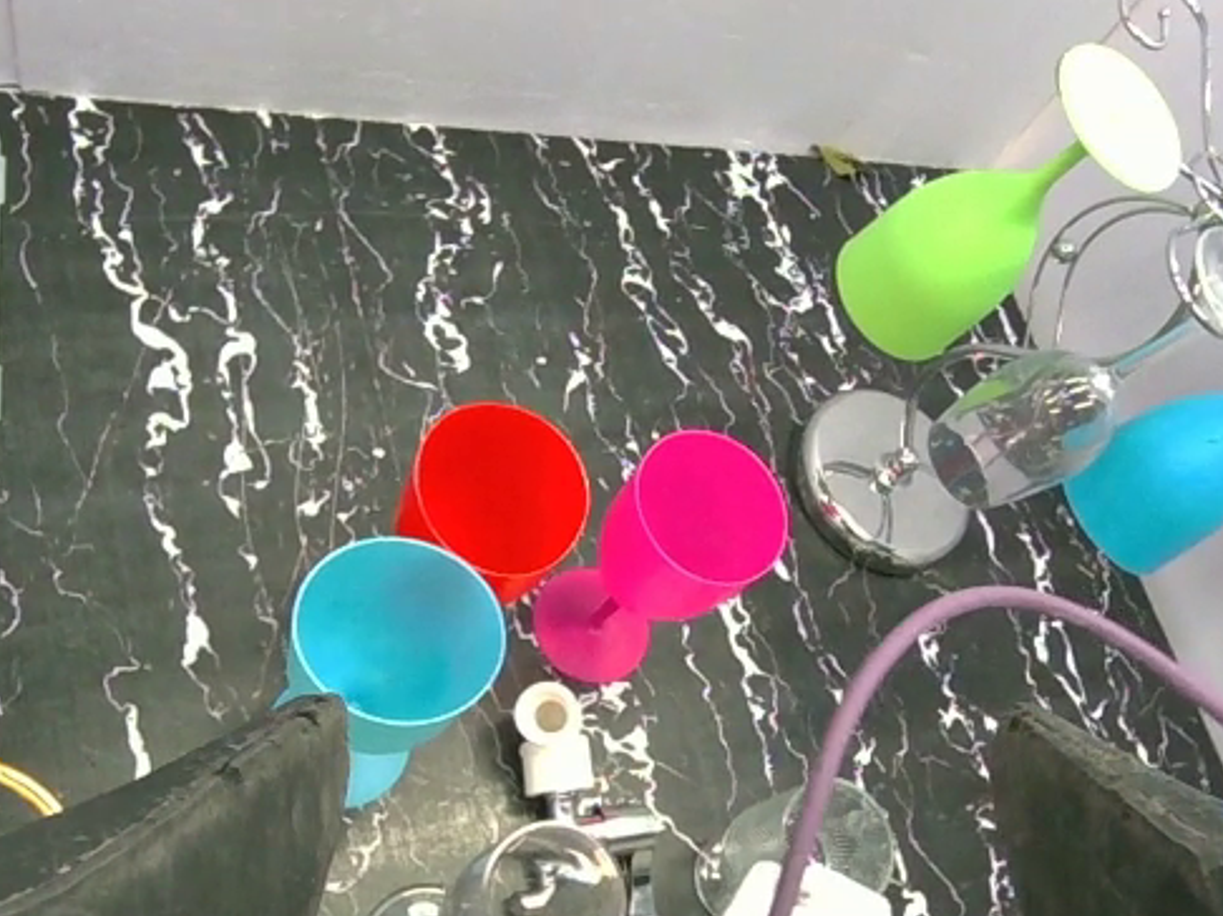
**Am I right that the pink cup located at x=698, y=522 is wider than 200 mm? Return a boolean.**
False

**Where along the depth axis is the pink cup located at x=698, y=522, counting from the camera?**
581 mm.

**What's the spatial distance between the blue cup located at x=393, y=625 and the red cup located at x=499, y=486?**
89 mm.

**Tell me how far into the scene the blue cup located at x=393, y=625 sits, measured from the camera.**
495 mm.

